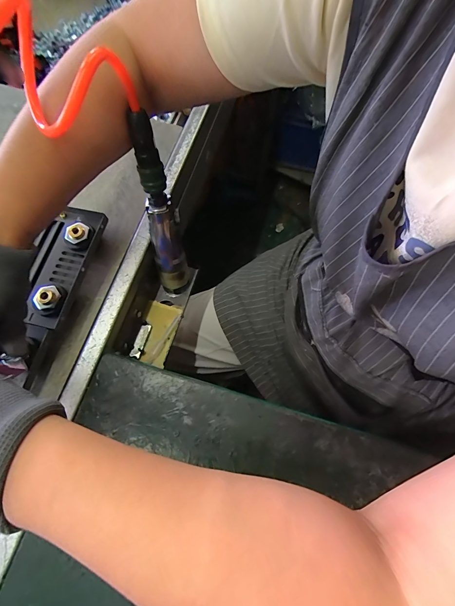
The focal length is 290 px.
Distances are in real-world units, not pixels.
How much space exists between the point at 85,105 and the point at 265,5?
14.3cm

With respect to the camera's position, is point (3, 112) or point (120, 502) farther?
point (3, 112)

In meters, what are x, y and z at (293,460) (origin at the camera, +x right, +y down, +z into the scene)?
(0.066, 0.159, 0.289)

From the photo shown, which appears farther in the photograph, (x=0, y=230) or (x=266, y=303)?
(x=266, y=303)

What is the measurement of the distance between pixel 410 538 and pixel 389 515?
0.021m

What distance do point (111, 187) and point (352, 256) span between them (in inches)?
12.73

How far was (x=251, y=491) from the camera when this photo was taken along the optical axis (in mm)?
154

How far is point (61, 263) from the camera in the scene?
34.8 cm

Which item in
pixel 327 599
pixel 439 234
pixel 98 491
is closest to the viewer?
pixel 327 599

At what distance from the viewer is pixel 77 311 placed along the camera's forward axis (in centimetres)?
34.1

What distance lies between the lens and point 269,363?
48.5cm

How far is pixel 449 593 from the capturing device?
0.351 feet

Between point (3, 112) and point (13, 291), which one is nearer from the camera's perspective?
point (13, 291)

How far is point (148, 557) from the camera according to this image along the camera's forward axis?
125mm

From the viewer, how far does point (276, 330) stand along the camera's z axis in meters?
0.470

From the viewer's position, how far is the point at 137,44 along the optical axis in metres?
0.244

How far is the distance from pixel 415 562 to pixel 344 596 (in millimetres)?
33

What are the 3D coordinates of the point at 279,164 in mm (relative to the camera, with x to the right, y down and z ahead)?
(212, -567, 1170)

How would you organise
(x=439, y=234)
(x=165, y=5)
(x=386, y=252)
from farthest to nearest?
(x=165, y=5), (x=386, y=252), (x=439, y=234)

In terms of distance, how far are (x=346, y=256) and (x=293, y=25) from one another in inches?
7.11

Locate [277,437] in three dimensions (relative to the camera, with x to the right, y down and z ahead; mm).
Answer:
(52, 139, 297)

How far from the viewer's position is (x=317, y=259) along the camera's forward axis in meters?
0.399

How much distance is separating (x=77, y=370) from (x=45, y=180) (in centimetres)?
19.7
